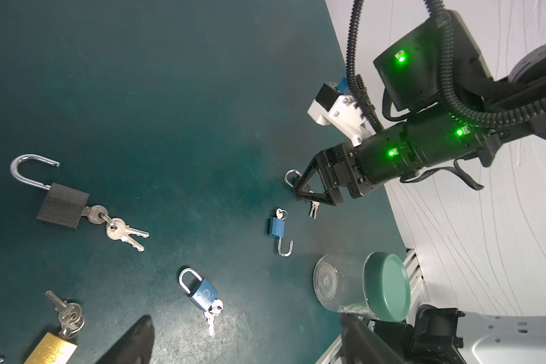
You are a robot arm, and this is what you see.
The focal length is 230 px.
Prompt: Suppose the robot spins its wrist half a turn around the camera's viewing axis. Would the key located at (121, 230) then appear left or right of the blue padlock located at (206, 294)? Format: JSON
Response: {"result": "right"}

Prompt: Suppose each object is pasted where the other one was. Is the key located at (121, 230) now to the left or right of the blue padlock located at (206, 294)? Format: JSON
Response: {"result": "right"}

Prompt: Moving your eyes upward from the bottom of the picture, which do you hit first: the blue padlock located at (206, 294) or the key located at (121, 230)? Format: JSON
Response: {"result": "the blue padlock"}

